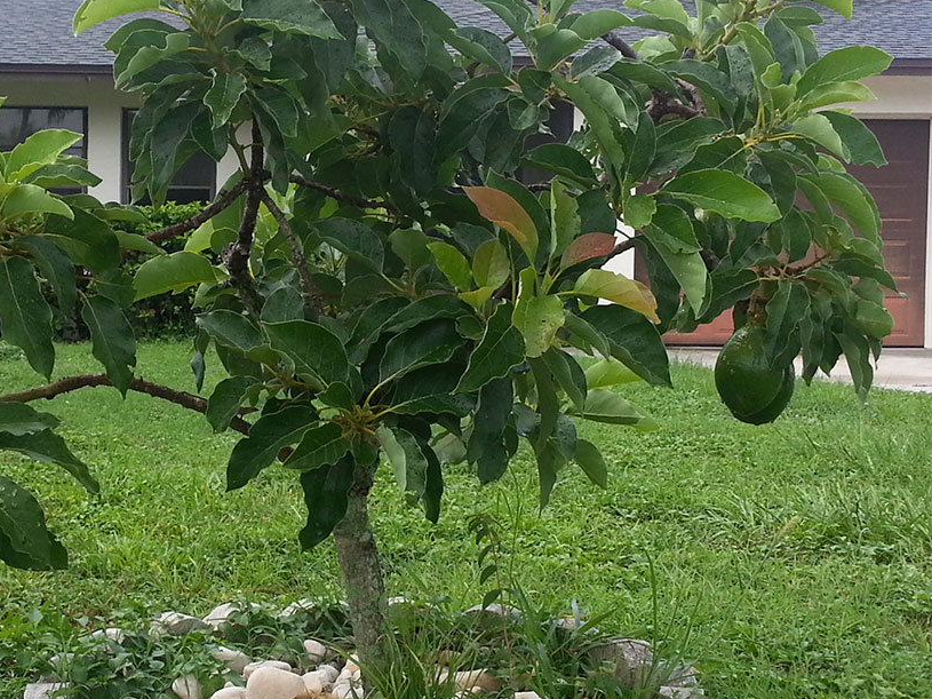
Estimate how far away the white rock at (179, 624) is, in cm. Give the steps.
Endpoints: (153, 620), (207, 628)
Real span: about 14.3 cm
Span in the image = sqrt((207 - 153)^2 + (628 - 620)^2) = 55 px
Focal length: about 1200 px
Distance from the camera = focal length * real span / span in the image = 1200 * 14.3 / 55 = 312.0 cm
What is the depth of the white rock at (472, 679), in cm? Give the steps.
Endpoints: (439, 680), (498, 682)
Real span: about 13.6 cm
Span in the image = sqrt((498 - 439)^2 + (682 - 680)^2) = 59 px
Distance from the camera = focal length * real span / span in the image = 1200 * 13.6 / 59 = 276.6 cm
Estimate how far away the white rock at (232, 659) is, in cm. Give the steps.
Endpoints: (210, 651), (251, 666)
Real span: about 10.6 cm
Span in the image = sqrt((251 - 210)^2 + (666 - 651)^2) = 44 px
Distance from the camera = focal length * real span / span in the image = 1200 * 10.6 / 44 = 289.1 cm
